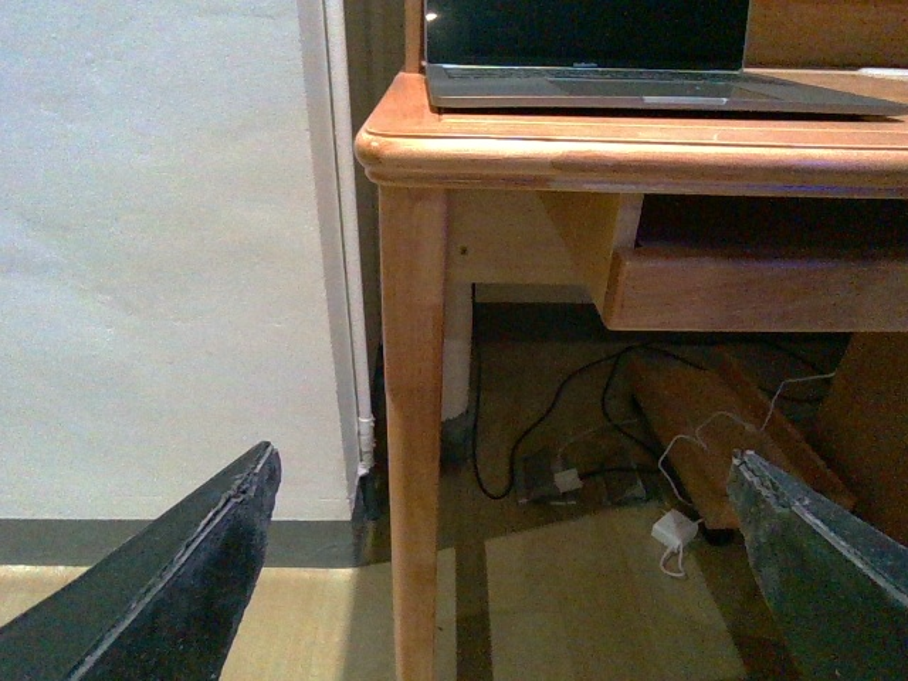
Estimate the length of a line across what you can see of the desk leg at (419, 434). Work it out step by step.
True size ≈ 3.7 cm
Opposite edges: (388, 434), (440, 434)
Size in pixels = 440 − 388 = 52 px
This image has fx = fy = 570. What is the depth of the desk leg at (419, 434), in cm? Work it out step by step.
Distance = focal length × true size ÷ size in pixels = 570 × 3.7 ÷ 52 = 40.6 cm
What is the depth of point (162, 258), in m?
0.634
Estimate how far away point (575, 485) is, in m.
1.081
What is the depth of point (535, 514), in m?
1.046
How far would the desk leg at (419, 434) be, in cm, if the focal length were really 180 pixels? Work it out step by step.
Distance = focal length × true size ÷ size in pixels = 180 × 3.7 ÷ 52 = 12.8 cm
